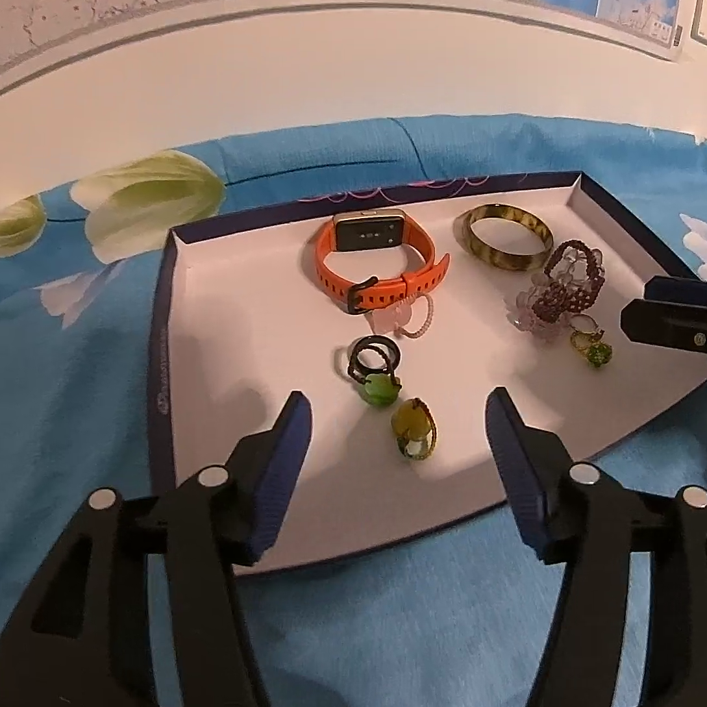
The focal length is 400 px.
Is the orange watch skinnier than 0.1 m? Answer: yes
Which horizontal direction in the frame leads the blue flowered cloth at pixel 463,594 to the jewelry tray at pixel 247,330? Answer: left
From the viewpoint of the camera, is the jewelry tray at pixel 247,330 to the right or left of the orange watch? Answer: left
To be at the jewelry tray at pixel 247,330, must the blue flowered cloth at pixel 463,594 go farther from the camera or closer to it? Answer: farther
